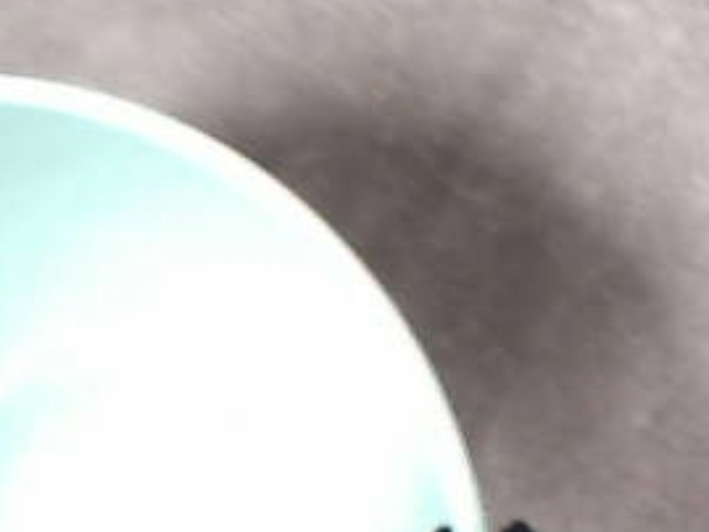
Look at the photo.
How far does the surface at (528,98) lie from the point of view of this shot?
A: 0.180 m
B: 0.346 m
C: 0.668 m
A: 0.180 m
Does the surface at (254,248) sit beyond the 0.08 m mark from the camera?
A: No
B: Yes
B: Yes
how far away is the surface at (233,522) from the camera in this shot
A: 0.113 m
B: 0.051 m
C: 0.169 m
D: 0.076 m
C: 0.169 m
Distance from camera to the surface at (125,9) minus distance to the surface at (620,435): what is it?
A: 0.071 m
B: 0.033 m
B: 0.033 m
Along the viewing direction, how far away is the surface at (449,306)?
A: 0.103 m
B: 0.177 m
B: 0.177 m
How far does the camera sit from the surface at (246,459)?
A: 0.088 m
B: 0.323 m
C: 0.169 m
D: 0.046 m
C: 0.169 m
